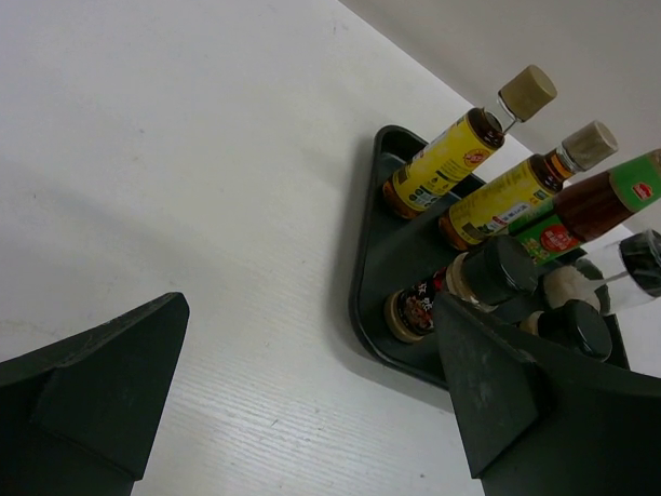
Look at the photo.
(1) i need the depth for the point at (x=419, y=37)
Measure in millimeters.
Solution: 565 mm or so.
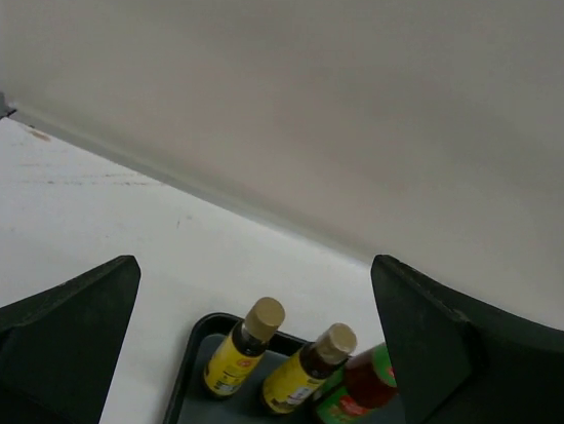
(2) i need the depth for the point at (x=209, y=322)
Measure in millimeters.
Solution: 454 mm or so.
